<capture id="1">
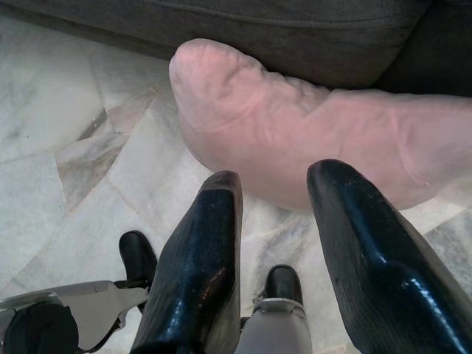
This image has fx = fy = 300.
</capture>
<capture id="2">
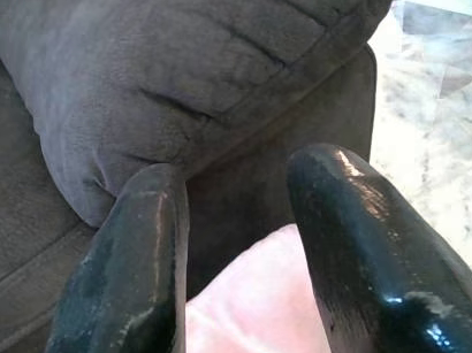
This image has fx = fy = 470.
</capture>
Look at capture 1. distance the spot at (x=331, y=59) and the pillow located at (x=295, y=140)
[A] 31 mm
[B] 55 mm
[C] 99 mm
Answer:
C
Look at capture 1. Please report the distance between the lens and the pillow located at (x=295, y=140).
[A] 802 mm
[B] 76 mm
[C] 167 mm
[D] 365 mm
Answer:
D
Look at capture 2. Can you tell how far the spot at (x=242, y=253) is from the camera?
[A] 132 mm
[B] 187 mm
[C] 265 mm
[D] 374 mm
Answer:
D
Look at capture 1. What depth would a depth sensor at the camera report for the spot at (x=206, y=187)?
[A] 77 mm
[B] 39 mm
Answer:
A
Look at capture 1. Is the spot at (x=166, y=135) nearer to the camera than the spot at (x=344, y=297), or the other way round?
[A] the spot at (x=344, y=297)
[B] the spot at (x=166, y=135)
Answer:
A
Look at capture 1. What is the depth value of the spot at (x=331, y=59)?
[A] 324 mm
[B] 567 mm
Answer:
A
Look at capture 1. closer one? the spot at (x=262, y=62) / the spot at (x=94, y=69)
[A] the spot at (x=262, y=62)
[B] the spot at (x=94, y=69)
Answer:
A
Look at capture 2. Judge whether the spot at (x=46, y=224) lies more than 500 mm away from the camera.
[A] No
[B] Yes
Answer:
A
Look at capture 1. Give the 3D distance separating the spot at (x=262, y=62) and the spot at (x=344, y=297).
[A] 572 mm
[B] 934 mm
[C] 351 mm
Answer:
C
